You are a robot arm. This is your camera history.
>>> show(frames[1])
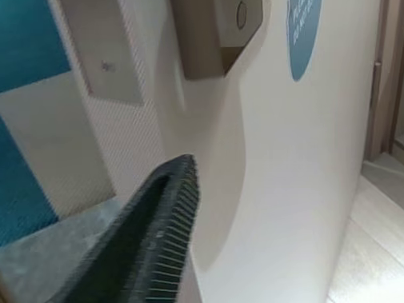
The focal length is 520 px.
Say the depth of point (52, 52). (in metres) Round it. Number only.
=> 2.25
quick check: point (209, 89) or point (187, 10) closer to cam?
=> point (187, 10)
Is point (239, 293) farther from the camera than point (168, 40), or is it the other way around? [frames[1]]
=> point (239, 293)
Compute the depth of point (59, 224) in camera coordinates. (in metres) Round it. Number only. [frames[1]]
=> 1.48
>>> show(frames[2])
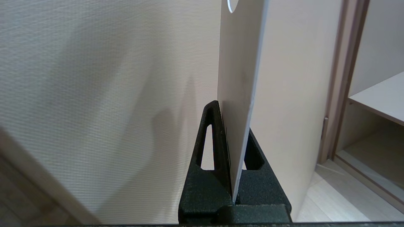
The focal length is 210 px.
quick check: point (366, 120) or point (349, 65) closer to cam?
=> point (349, 65)
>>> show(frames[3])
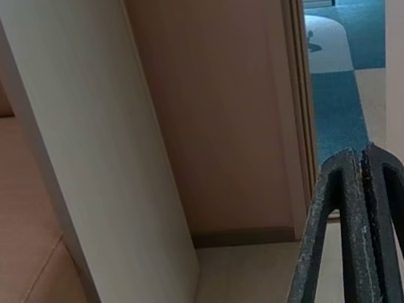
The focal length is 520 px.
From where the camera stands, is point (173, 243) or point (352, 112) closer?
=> point (173, 243)
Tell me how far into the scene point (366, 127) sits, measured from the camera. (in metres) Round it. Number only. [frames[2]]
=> 0.99
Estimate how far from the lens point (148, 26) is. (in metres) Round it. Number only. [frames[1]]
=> 0.26
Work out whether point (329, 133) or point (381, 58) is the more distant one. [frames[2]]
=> point (329, 133)
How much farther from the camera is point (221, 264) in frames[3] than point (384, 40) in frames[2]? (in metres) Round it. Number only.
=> 0.53
